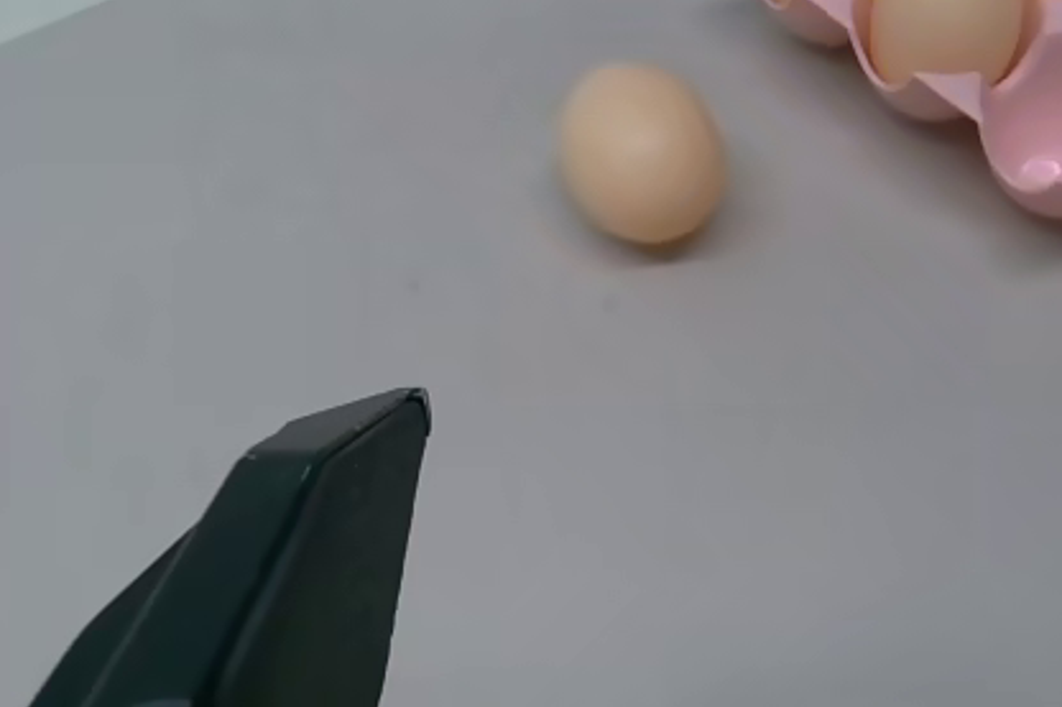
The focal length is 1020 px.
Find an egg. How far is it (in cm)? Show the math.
Pixel: (644, 162)
Edge pixels: (642, 67), (642, 243)
Apparent size = 243 - 67 = 176 px
Physical size ≈ 3.9 cm
Distance from the camera = focal length * physical size / apparent size = 1020 * 3.9 / 176 = 22.6 cm
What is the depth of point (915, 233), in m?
0.24
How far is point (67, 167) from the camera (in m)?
0.26
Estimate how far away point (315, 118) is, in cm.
27.1
